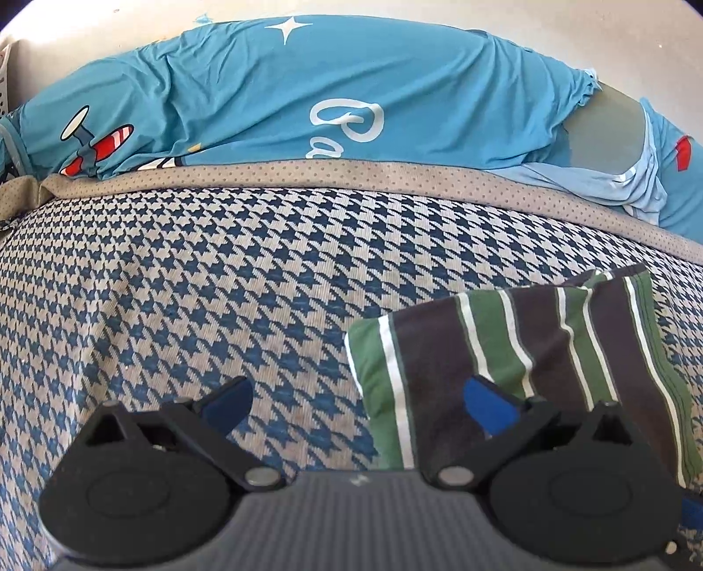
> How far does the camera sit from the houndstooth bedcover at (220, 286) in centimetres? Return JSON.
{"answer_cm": 23.0}
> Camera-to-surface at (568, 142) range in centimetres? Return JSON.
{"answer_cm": 28.3}
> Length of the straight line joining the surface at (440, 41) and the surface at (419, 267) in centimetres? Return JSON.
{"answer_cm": 24.0}
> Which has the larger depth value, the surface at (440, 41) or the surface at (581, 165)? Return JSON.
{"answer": "surface at (581, 165)"}
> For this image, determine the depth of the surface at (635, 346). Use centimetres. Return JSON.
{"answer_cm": 18.2}
